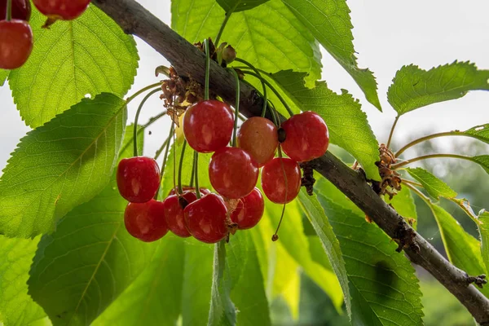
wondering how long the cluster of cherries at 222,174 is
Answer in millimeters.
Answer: 88 millimetres
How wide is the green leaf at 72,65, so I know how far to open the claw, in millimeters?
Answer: 61 millimetres
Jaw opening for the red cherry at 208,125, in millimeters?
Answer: 20 millimetres
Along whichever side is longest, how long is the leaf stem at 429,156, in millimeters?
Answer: 39 millimetres
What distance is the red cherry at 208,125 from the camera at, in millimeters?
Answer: 298 millimetres
